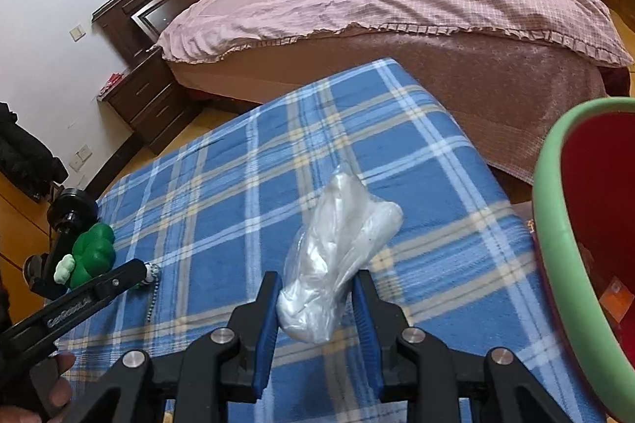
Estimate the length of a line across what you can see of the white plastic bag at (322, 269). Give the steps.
Real size ≈ 6.5 cm
Opposite edges: (284, 331), (370, 194)
Apparent size = sqrt((370 - 284)^2 + (331 - 194)^2) = 162 px
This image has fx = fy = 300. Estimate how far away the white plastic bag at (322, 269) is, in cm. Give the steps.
Distance from the camera = focal length * real size / apparent size = 300 * 6.5 / 162 = 12.0 cm
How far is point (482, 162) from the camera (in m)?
0.186
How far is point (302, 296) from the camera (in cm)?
10.7
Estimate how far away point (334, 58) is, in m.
0.726
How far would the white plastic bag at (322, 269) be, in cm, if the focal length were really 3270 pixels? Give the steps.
Distance from the camera = focal length * real size / apparent size = 3270 * 6.5 / 162 = 131.2 cm
